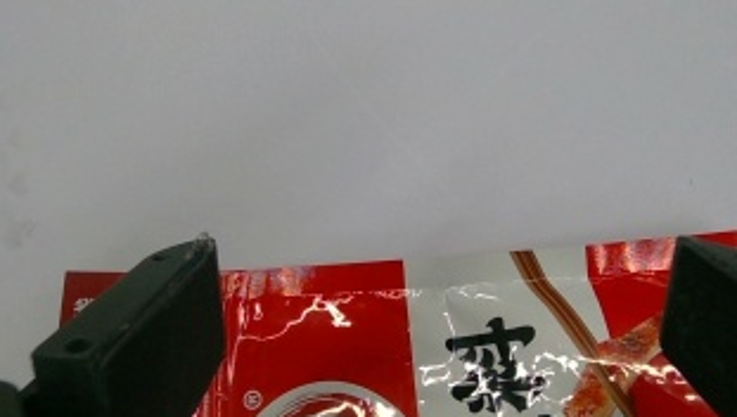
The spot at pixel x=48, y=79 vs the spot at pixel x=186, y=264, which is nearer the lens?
spot at pixel x=186, y=264
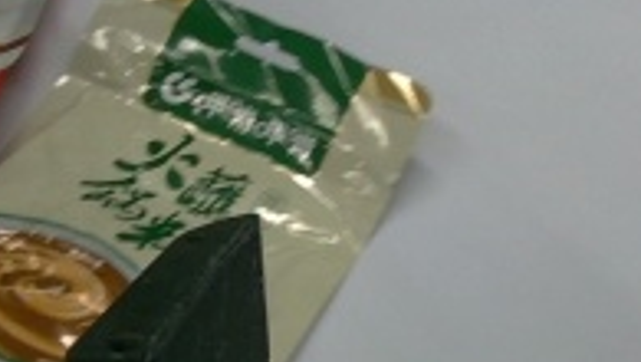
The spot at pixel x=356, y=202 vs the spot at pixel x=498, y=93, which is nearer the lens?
spot at pixel x=356, y=202
